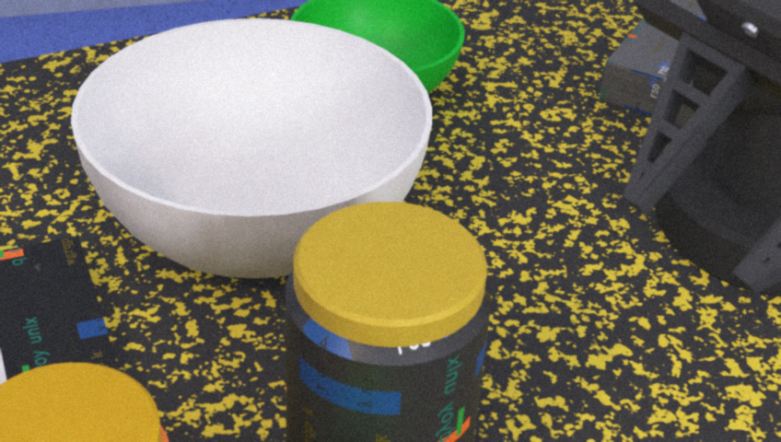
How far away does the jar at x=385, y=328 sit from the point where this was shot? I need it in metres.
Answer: 0.502
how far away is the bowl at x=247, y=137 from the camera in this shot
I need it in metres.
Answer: 0.772
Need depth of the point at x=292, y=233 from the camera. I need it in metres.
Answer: 0.621
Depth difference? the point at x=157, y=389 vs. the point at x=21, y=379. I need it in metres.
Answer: 0.160
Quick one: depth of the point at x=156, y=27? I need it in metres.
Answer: 2.664
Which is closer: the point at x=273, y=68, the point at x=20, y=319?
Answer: point at x=20, y=319
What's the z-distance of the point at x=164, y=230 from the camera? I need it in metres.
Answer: 0.626
